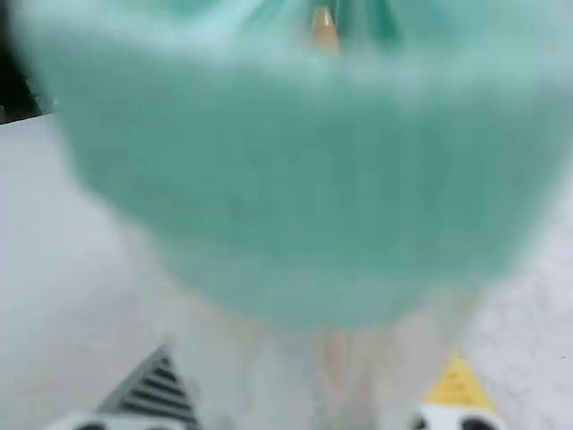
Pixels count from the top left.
**Question:** Distance of the spot at <569, 311> relative to the spot at <566, 362>, in millimeters?
**Answer:** approximately 36 millimeters

**Question:** What's the range from the camera to the spot at <113, 366>, in millimeters?
**Answer:** approximately 232 millimeters

**Question:** From the camera, how far is the spot at <85, 297>, in millimeters?
**Answer:** approximately 264 millimeters

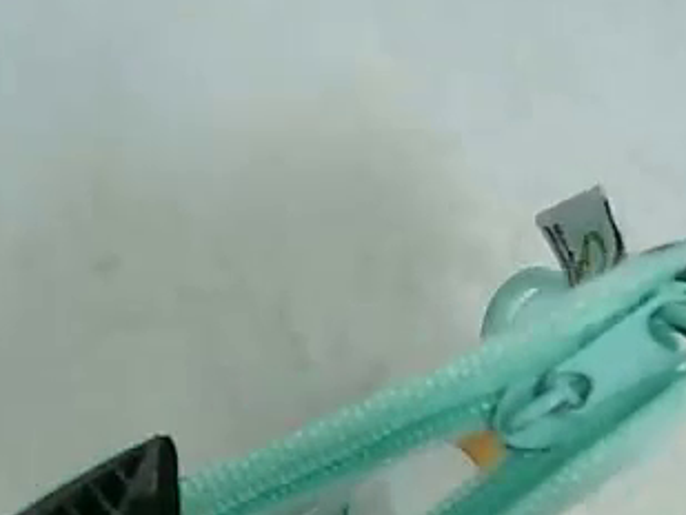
**Question:** Distance of the spot at <591, 125> relative to the spot at <596, 76>, in millimeters?
**Answer:** approximately 18 millimeters

**Question:** What's the range from the camera to the spot at <194, 203>, in millimeters?
**Answer:** approximately 364 millimeters

**Question:** From the camera, how far is the spot at <591, 125>, in millimeters?
**Answer:** approximately 350 millimeters

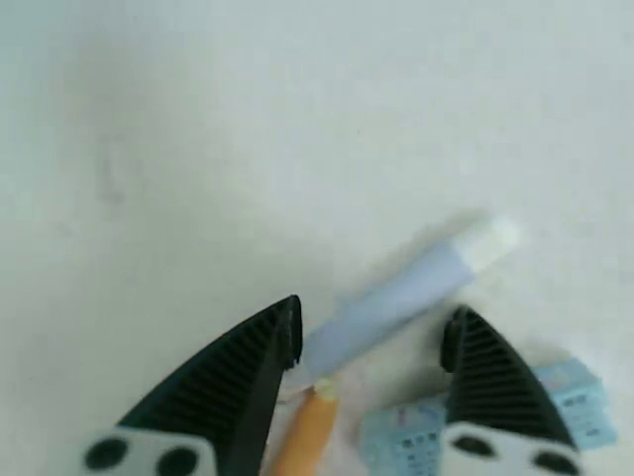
**Question:** Distance of the spot at <157, 263> relative to the spot at <88, 51>, in millimeters?
**Answer:** approximately 74 millimeters

**Question:** What's the range from the camera to the spot at <88, 51>, in millimeters?
**Answer:** approximately 150 millimeters

**Question:** From the camera, how far is the spot at <336, 241>, in millimeters?
**Answer:** approximately 142 millimeters

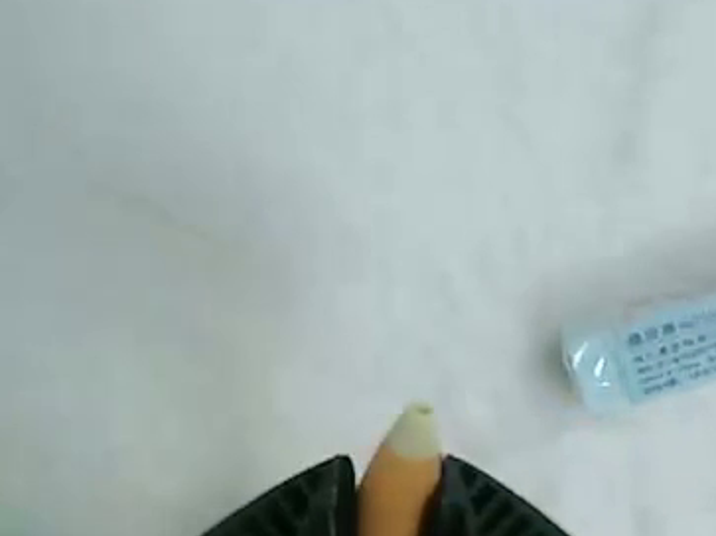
**Question:** Distance of the spot at <12, 529> relative to the spot at <383, 200>, in millimeters?
**Answer:** approximately 115 millimeters

**Question:** What's the range from the camera to the spot at <488, 371>, in millimeters?
**Answer:** approximately 185 millimeters

**Question:** From the camera, how far is the spot at <12, 529>, in millimeters?
**Answer:** approximately 206 millimeters

